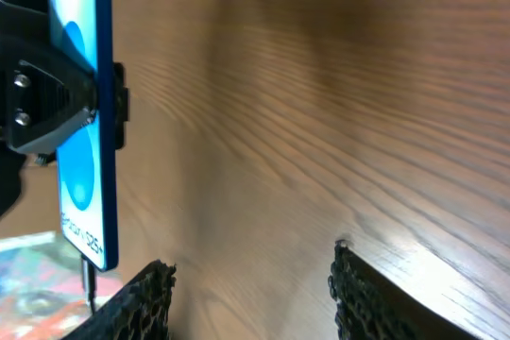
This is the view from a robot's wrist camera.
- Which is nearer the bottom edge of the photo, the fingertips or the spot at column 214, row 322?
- The spot at column 214, row 322 is closer to the bottom edge than the fingertips.
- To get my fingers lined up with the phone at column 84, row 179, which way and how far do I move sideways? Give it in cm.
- Looks like 8.6 cm left.
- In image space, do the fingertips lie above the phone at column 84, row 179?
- No.
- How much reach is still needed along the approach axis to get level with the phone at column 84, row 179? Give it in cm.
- The phone at column 84, row 179: 7.7 cm.
